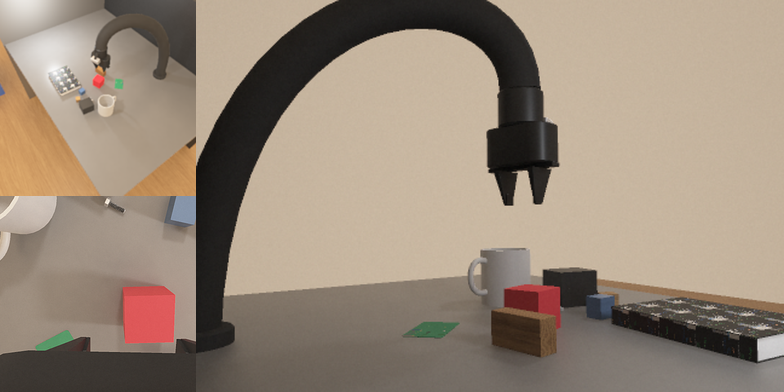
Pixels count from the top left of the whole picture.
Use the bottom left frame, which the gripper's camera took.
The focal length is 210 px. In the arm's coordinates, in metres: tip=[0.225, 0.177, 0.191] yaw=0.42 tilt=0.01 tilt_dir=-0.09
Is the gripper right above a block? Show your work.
Block: pixel (182, 210)
Spot straight below the gripper: (122, 290)
Offset right in the image: about 0.062 m
Offset up in the image: about 0.095 m
Image right, in the arm's axes = (cos(yaw), sin(yaw)) = (cos(0.42), sin(0.42)) = (0.913, 0.408)
Image up, in the arm's axes = (-sin(yaw), cos(yaw)) = (-0.408, 0.913)
Move = offset right * image right + offset up * image up = 0.062 * (0.913, 0.408) + 0.095 * (-0.408, 0.913) = (0.018, 0.112) m
Target = tip + move = (0.225, 0.177) + (0.018, 0.112) = (0.243, 0.289) m
Distance to move = sqrt(0.018^2 + 0.112^2) = 0.113 m
Lined up (within 0.02 m)? 0.113 >= 0.02, so no
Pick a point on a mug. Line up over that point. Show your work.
Mug: pixel (11, 220)
Spot straight below the gripper: (122, 290)
Offset right in the image: about -0.102 m
Offset up in the image: about 0.077 m
Image right, in the arm's axes = (cos(yaw), sin(yaw)) = (cos(0.42), sin(0.42)) = (0.913, 0.408)
Image up, in the arm's axes = (-sin(yaw), cos(yaw)) = (-0.408, 0.913)
Move = offset right * image right + offset up * image up = -0.102 * (0.913, 0.408) + 0.077 * (-0.408, 0.913) = (-0.125, 0.029) m
Target = tip + move = (0.225, 0.177) + (-0.125, 0.029) = (0.100, 0.206) m
Distance to move = sqrt((-0.125)^2 + 0.029^2) = 0.128 m
Lined up before the move (within 0.02 m)? 0.128 >= 0.02, so no
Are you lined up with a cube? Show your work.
Cube: pixel (148, 314)
Spot straight below the gripper: (122, 290)
Offset right in the image: about 0.027 m
Offset up in the image: about -0.015 m
Image right, in the arm's axes = (cos(yaw), sin(yaw)) = (cos(0.42), sin(0.42)) = (0.913, 0.408)
Image up, in the arm's axes = (-sin(yaw), cos(yaw)) = (-0.408, 0.913)
Move = offset right * image right + offset up * image up = 0.027 * (0.913, 0.408) + (-0.015) * (-0.408, 0.913) = (0.031, -0.003) m
Target = tip + move = (0.225, 0.177) + (0.031, -0.003) = (0.256, 0.174) m
Distance to move = sqrt(0.031^2 + (-0.003)^2) = 0.031 m
Lined up (within 0.02 m)? 0.031 >= 0.02, so no
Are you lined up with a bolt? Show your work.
Bolt: pixel (113, 205)
Spot straight below the gripper: (122, 290)
Offset right in the image: about -0.013 m
Offset up in the image: about 0.104 m
Image right, in the arm's axes = (cos(yaw), sin(yaw)) = (cos(0.42), sin(0.42)) = (0.913, 0.408)
Image up, in the arm's axes = (-sin(yaw), cos(yaw)) = (-0.408, 0.913)
Move = offset right * image right + offset up * image up = -0.013 * (0.913, 0.408) + 0.104 * (-0.408, 0.913) = (-0.054, 0.090) m
Target = tip + move = (0.225, 0.177) + (-0.054, 0.090) = (0.171, 0.267) m
Distance to move = sqrt((-0.054)^2 + 0.090^2) = 0.105 m
Lined up (within 0.02 m)? 0.105 >= 0.02, so no
